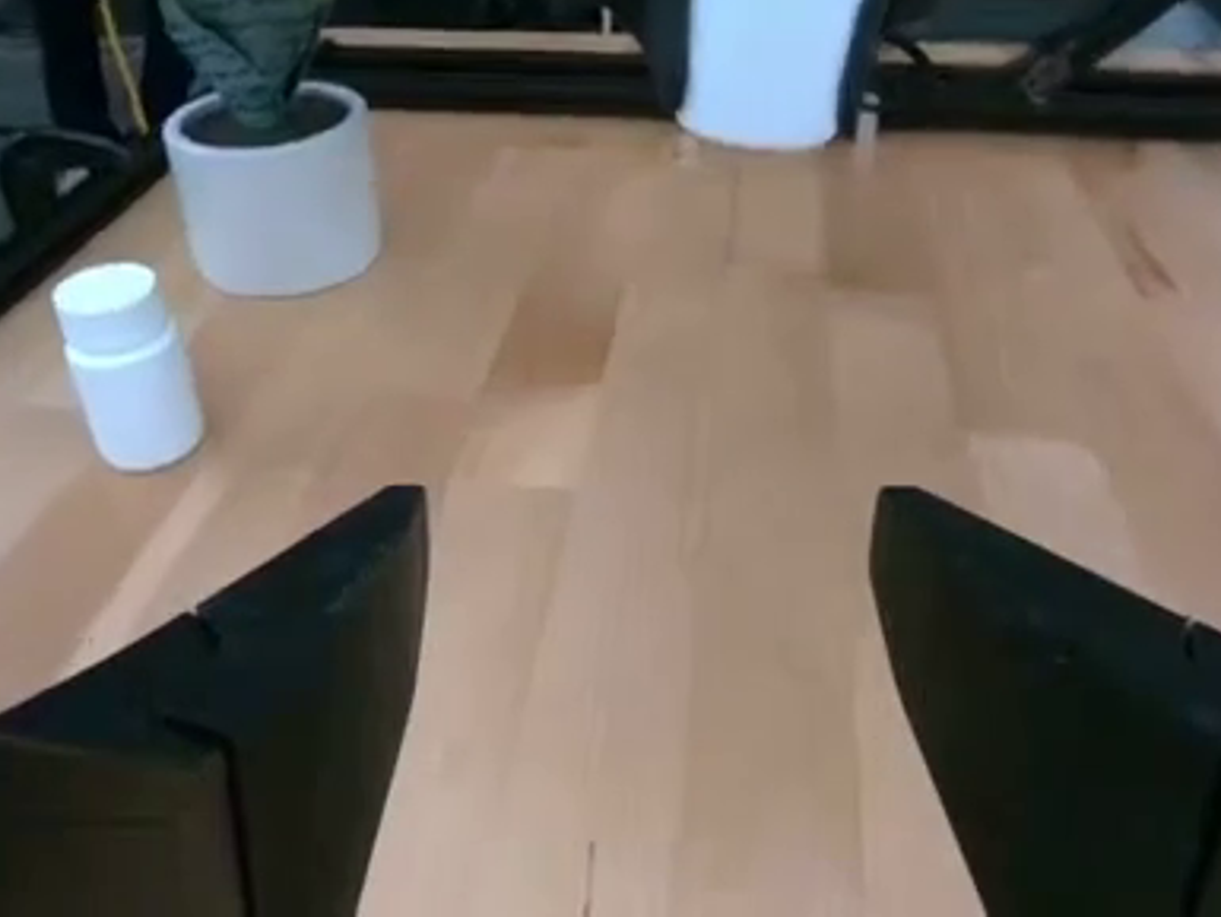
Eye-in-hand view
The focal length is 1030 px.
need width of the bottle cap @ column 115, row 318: approximately 3.2 centimeters
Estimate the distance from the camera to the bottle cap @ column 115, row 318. approximately 34.8 centimeters
